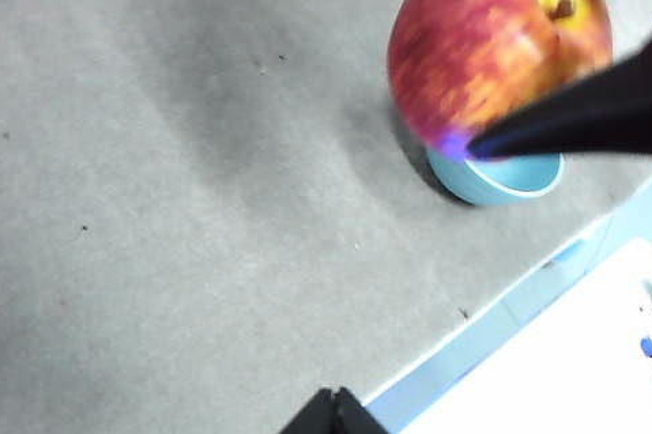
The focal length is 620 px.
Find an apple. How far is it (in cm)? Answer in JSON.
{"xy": [493, 30], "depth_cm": 21.1}
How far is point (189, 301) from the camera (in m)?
0.382
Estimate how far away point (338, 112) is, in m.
0.497
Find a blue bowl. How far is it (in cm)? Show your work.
Position in the image: (515, 180)
Edges: (437, 176), (558, 181)
Span in pixels = √((558 − 437)² + (181 − 176)²) = 121 px
True span ≈ 9.4 cm
Distance = focal length × true span / span in pixels = 620 × 9.4 / 121 = 48.2 cm
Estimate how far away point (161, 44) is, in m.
0.447
